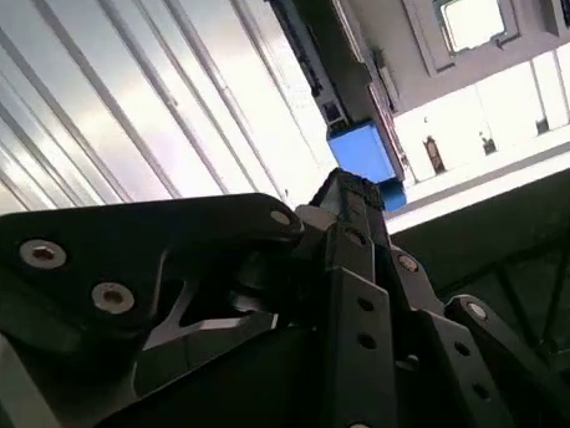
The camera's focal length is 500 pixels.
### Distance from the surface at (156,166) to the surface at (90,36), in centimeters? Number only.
10.1

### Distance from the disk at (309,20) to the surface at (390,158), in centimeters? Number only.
6.3

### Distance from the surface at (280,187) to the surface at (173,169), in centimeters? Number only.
8.5

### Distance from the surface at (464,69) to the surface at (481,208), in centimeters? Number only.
106.5

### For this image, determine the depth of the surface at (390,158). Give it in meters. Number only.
0.203

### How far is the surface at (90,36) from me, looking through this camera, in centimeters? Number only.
34.6

